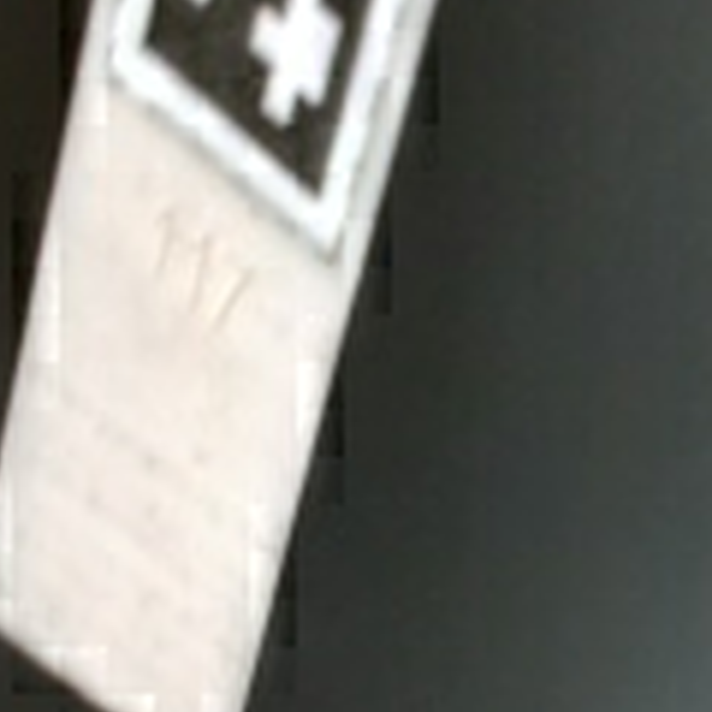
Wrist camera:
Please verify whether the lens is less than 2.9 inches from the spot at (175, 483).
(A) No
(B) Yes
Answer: (A) No
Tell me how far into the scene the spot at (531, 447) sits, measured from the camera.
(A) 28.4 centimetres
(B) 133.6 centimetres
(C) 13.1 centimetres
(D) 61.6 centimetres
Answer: (C) 13.1 centimetres
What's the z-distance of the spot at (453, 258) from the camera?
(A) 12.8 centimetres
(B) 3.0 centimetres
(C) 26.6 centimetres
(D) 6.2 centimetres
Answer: (A) 12.8 centimetres
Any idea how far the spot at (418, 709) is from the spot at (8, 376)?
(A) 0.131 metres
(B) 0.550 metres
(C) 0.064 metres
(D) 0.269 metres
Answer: (C) 0.064 metres
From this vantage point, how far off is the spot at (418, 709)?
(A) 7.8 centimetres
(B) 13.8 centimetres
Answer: (B) 13.8 centimetres
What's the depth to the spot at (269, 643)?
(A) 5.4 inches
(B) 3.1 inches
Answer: (A) 5.4 inches
